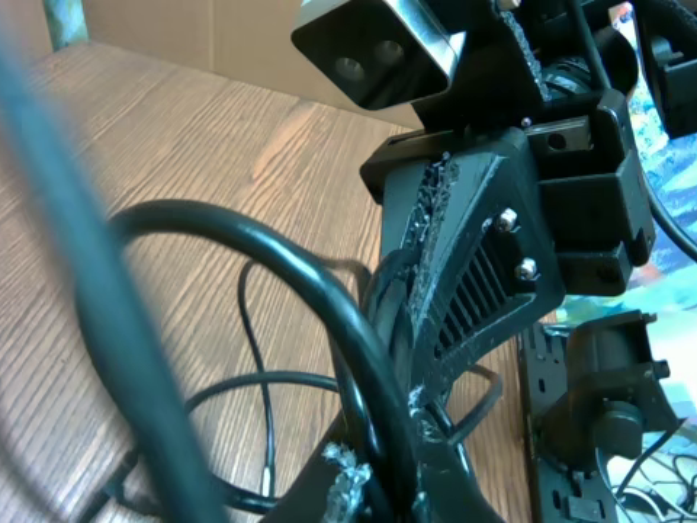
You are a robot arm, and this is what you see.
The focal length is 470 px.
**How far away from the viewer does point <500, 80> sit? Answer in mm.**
153 mm

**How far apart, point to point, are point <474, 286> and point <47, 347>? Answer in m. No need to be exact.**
0.42 m

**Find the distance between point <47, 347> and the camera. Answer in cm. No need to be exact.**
44 cm

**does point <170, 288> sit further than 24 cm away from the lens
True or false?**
true

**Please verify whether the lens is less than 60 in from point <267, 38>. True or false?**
true

